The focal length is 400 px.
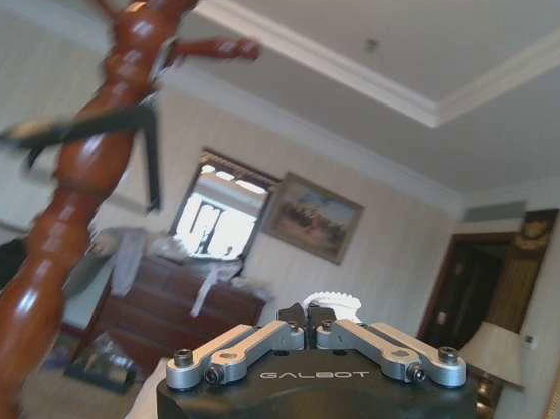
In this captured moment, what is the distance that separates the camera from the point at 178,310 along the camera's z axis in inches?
116.28

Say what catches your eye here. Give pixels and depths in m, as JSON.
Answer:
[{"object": "coat stand", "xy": [69, 200], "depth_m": 0.485}]

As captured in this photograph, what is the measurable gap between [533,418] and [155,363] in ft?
8.21

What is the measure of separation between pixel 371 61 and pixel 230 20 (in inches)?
38.18

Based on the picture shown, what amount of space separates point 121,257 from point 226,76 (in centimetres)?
174.8

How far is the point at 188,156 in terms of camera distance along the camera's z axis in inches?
139.60

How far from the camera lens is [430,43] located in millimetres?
2266

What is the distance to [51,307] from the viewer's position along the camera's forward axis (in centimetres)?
48.7

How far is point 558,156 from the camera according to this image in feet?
8.62

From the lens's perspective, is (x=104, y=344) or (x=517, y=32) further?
(x=104, y=344)

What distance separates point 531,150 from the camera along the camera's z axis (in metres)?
2.67

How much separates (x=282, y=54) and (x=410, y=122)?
105.9 centimetres

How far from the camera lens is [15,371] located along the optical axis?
463 millimetres

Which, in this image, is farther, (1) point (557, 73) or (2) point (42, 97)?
(2) point (42, 97)

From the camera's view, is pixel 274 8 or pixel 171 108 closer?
pixel 274 8

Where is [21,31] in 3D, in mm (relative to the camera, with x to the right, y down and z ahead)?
(-2194, -1510, 3403)

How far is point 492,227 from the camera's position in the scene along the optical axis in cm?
341.1

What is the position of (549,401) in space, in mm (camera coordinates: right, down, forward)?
(1568, 1118, 2239)
